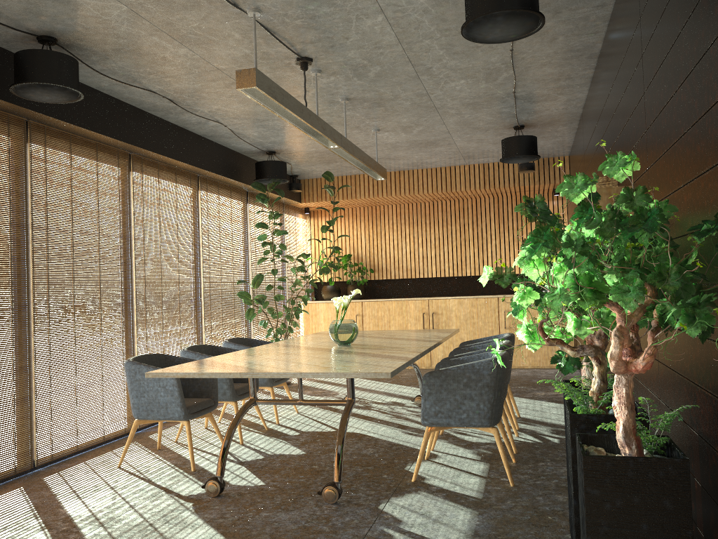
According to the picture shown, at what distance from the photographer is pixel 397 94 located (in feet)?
21.4

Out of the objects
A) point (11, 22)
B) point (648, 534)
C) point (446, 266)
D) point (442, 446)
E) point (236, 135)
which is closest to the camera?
point (648, 534)

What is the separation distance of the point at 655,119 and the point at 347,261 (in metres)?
8.68

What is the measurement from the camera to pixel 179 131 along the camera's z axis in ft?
24.4

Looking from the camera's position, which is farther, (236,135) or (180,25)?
(236,135)

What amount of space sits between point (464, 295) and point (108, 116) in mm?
7338

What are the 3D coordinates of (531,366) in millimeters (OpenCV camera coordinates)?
(2956, 1667, 10677)

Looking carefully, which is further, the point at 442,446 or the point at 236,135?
the point at 236,135

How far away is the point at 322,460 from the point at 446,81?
380 cm

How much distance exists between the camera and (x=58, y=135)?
5832 millimetres

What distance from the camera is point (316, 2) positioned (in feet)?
14.4

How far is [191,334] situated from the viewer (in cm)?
792

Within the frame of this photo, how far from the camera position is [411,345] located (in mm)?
5772

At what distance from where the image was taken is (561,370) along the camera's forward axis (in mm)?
3311

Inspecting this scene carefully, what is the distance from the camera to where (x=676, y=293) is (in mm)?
1988

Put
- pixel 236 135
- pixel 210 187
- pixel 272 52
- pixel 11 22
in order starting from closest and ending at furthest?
1. pixel 11 22
2. pixel 272 52
3. pixel 236 135
4. pixel 210 187

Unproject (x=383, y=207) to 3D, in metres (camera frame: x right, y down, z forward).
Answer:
(0.48, -1.20, 12.06)

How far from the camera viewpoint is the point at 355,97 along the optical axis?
6.56m

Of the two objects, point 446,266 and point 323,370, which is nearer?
point 323,370

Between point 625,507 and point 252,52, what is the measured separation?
450cm

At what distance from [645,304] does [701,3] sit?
3.93ft

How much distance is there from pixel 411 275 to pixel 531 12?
27.5 feet

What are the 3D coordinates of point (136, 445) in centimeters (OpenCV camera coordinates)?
(-222, 175, 620)
